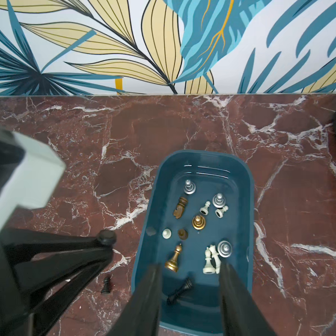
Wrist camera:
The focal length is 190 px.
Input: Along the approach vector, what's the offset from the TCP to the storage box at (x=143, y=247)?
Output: Still 14.4 centimeters.
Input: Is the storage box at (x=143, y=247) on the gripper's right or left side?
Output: Left, that's it.
